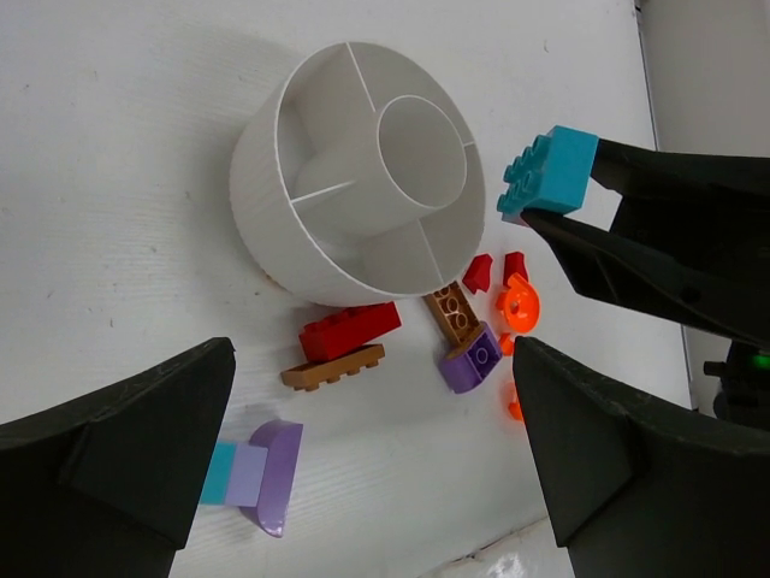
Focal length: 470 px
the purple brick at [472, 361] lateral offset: 7 cm right
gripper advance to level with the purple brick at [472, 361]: 12 cm
